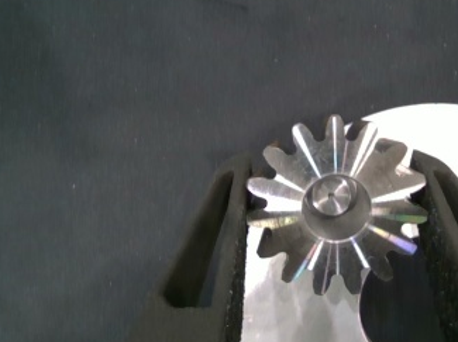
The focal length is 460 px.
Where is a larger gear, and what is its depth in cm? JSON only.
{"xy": [341, 217], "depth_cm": 10.5}
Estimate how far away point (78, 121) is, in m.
0.170
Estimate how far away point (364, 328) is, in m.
0.163
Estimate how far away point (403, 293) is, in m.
0.162
